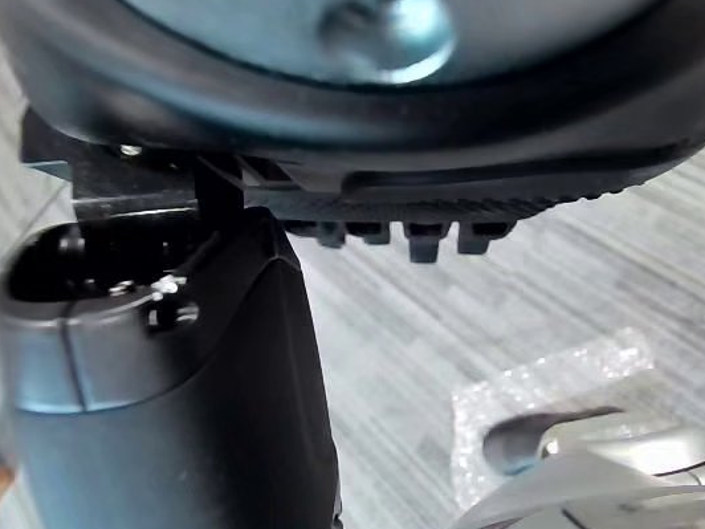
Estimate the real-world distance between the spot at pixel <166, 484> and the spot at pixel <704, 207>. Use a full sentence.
A straight line from the spot at pixel <166, 484> to the spot at pixel <704, 207> would be 0.73 m long.
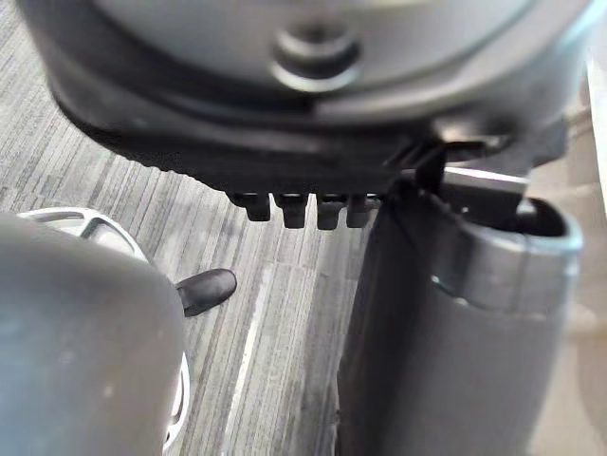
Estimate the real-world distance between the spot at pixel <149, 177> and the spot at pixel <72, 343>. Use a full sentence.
A straight line from the spot at pixel <149, 177> to the spot at pixel <72, 343> would be 0.54 m long.
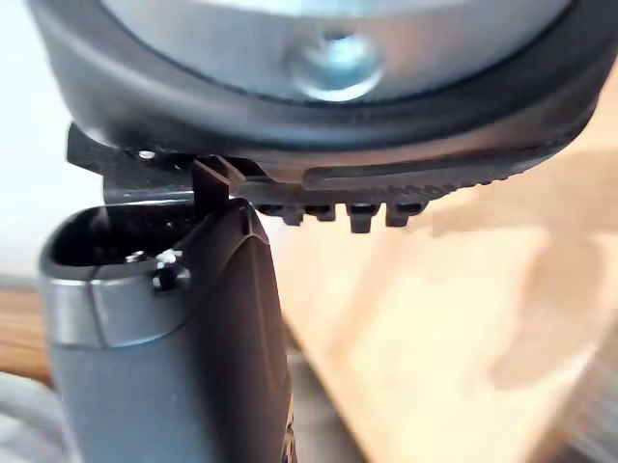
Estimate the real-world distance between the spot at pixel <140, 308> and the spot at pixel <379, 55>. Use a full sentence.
A straight line from the spot at pixel <140, 308> to the spot at pixel <379, 55> would be 0.05 m long.
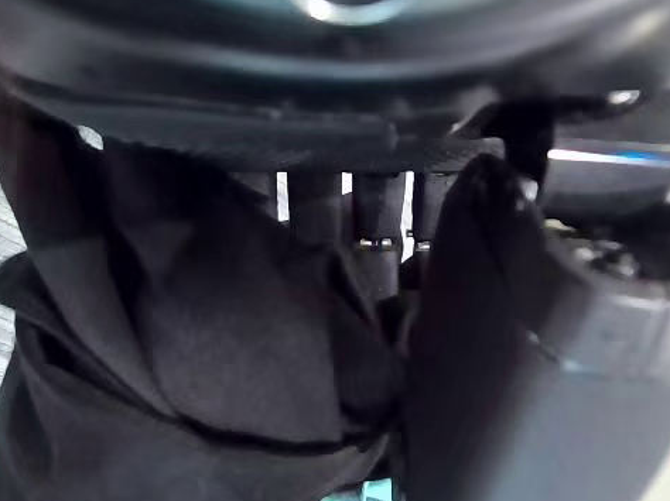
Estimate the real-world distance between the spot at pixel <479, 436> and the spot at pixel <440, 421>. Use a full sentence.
A straight line from the spot at pixel <479, 436> to the spot at pixel <440, 421> would be 0.01 m long.
